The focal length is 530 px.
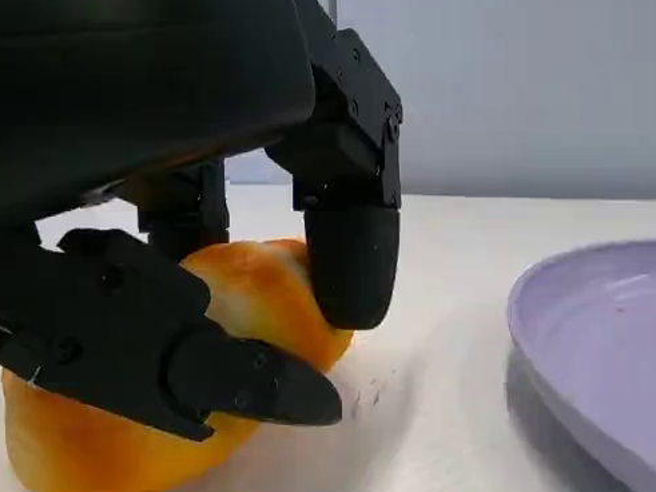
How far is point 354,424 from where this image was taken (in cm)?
16.9

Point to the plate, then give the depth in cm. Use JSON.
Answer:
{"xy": [635, 361], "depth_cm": 18.9}

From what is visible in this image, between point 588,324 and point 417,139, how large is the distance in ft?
0.928

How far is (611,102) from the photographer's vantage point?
0.412 metres

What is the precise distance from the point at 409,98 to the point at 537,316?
29.1cm

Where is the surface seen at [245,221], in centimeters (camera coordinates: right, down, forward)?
(-6.4, -1.9, 40.6)

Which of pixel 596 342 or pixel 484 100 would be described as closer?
pixel 596 342

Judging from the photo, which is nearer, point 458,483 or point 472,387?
point 458,483

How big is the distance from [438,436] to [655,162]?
14.34 inches

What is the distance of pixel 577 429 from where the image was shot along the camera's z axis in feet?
0.441

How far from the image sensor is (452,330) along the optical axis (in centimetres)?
22.8

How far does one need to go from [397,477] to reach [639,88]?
1.266ft

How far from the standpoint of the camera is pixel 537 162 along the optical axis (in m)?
0.443

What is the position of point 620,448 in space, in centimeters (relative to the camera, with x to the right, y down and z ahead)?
(6.7, 4.6, 11.8)

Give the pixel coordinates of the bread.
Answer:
(127,448)

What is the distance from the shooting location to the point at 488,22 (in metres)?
0.416

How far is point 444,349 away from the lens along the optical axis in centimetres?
21.3

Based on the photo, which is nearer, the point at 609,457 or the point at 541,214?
the point at 609,457

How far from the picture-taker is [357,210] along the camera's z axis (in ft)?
0.451
